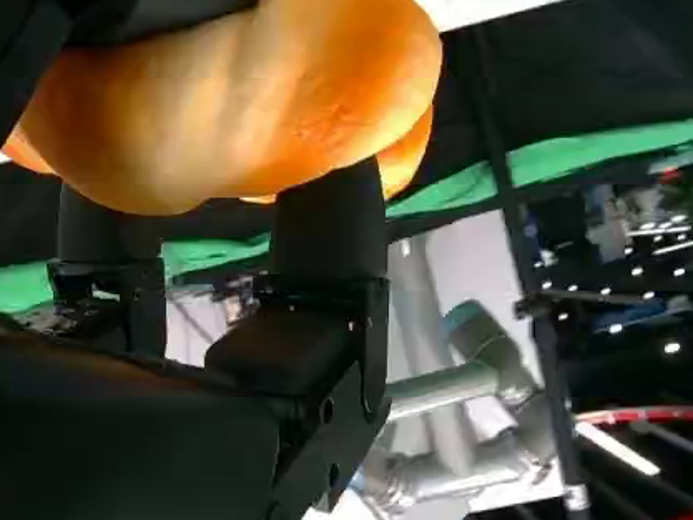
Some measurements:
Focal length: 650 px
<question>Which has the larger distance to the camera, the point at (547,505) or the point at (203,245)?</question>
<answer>point at (547,505)</answer>
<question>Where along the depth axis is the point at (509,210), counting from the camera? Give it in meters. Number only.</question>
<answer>0.82</answer>
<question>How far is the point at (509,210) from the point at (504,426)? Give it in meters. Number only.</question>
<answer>1.01</answer>
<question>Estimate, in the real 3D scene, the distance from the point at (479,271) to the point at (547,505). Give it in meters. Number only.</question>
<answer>3.32</answer>
